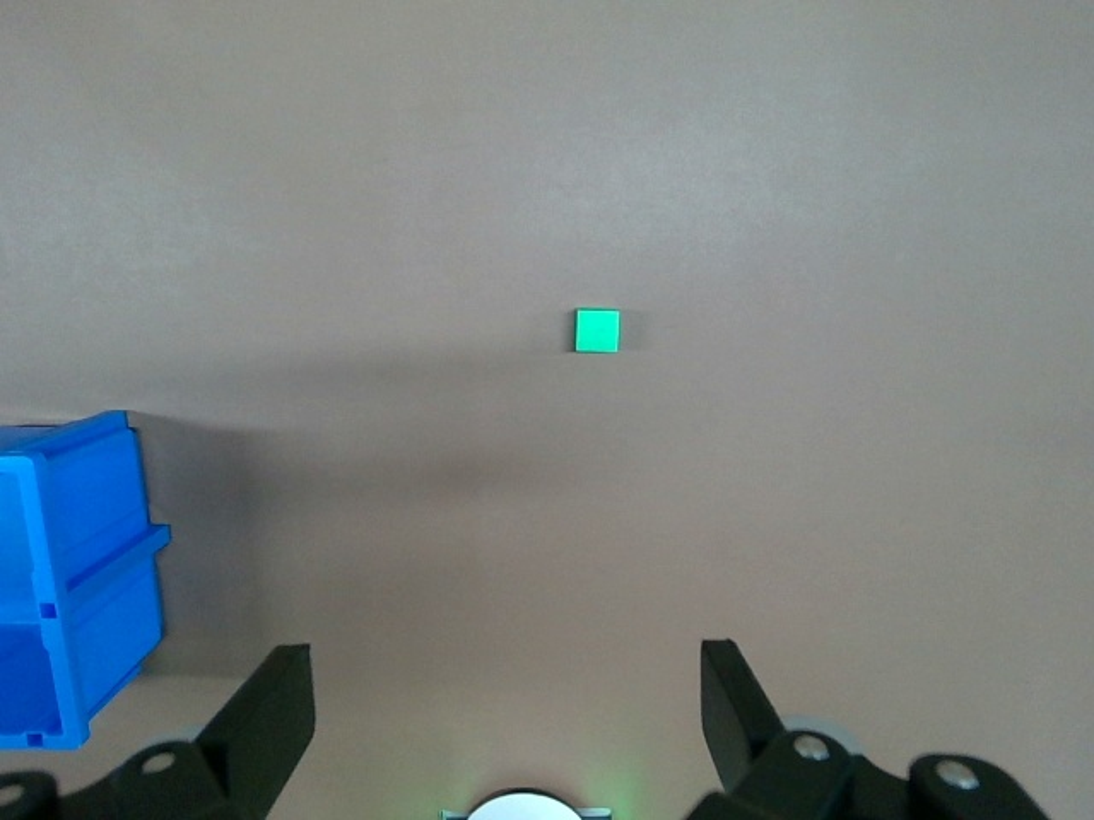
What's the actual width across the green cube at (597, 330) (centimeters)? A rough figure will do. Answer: 4
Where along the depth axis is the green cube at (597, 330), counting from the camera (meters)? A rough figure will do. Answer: 0.57
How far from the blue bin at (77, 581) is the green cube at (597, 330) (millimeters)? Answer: 476
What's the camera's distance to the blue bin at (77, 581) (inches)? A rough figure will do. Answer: 21
